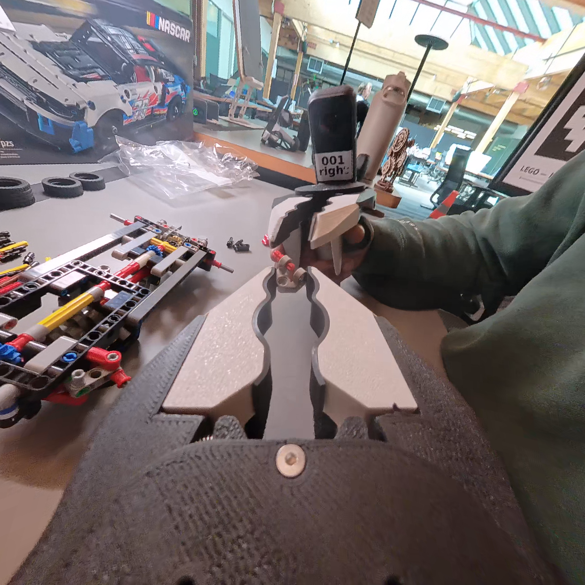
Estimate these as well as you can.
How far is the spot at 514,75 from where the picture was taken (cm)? About 457.8 cm
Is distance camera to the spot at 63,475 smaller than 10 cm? No
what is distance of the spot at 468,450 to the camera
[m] About 0.056 m
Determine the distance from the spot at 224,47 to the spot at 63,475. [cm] About 715.8 cm
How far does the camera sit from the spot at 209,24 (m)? About 4.592 m
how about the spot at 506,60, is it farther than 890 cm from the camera No
